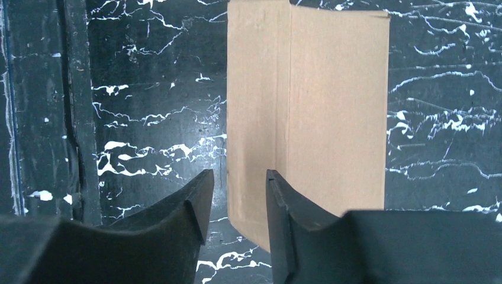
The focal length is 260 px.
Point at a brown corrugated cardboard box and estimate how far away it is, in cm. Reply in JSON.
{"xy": [309, 53], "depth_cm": 20.1}
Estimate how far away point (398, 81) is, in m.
0.268
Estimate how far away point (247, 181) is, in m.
0.204
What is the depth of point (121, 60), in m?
0.290
